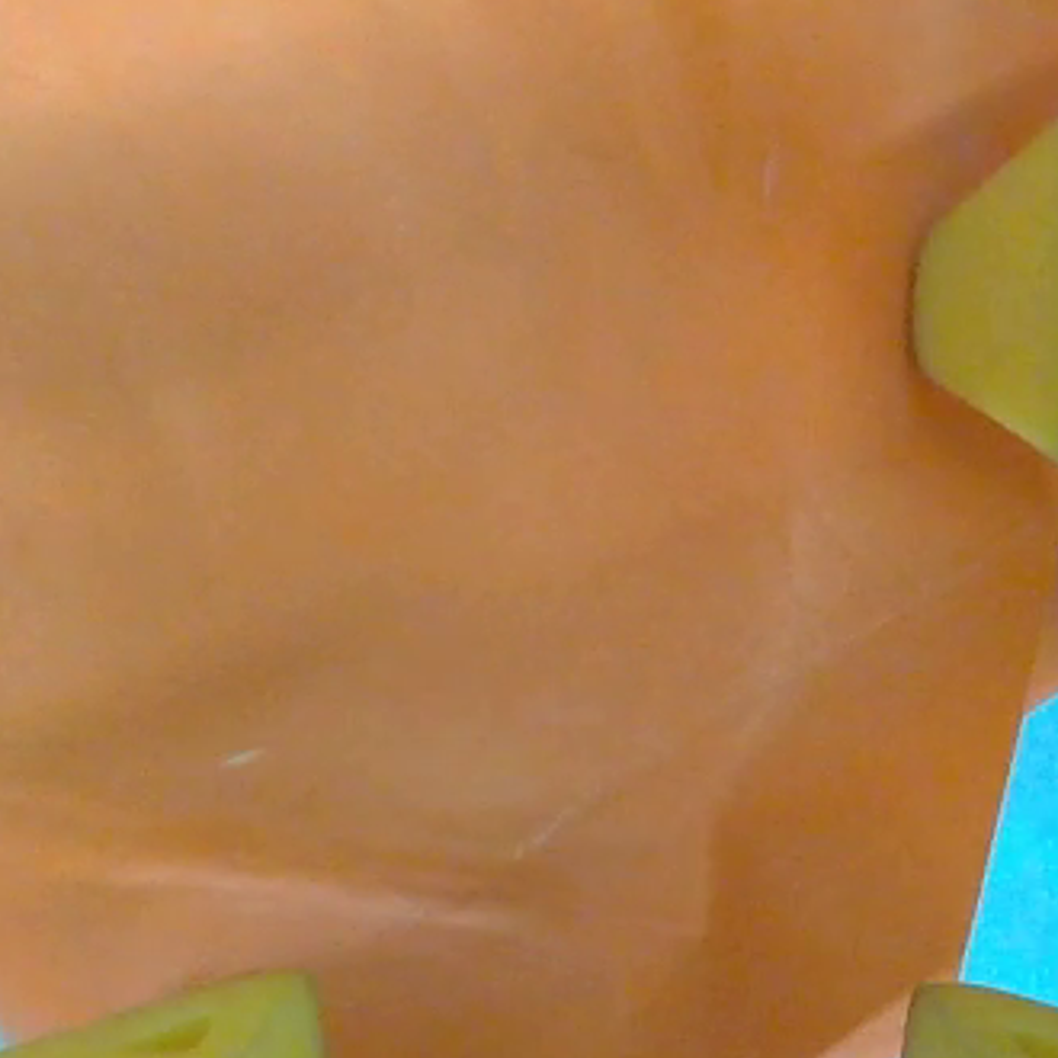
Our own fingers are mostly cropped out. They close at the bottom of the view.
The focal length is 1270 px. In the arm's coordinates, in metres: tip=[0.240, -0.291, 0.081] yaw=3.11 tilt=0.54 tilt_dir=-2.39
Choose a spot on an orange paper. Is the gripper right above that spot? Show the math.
Orange paper: pixel (274, 428)
Where the gripper would land: (404, 819)
Gap right in the picture ≈ -0.016 m
Gap up in the picture ≈ 0.048 m
Picture right, in the arm's axes = (cos(yaw), sin(yaw)) = (cos(3.11), sin(3.11)) = (-1.000, 0.032)
Picture up, in the arm's axes = (-sin(yaw), cos(yaw)) = (-0.032, -1.000)
Move = gap right * picture right + gap up * picture up = -0.016 * (-1.000, 0.032) + 0.048 * (-0.032, -1.000) = (0.014, -0.049) m
Goal = tip + move = (0.240, -0.291) + (0.014, -0.049) = (0.254, -0.340) m
Length of the move = sqrt(0.014^2 + (-0.049)^2) = 0.051 m
Lined up (within 0.02 m)? 0.051 >= 0.02, so no
